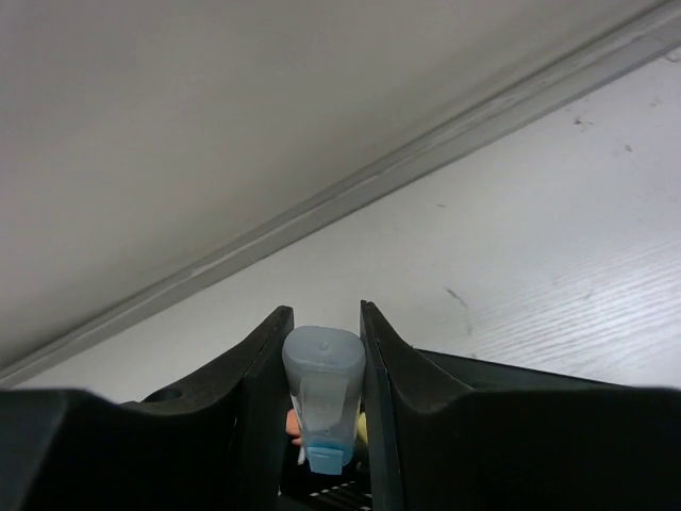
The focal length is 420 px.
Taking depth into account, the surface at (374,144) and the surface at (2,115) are 0.298 m apart.
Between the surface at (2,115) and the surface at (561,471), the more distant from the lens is the surface at (2,115).
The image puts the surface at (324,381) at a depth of 0.111 m.
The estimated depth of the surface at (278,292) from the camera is 0.434 m.
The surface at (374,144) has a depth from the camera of 0.424 m.
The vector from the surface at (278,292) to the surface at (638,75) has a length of 0.370 m.
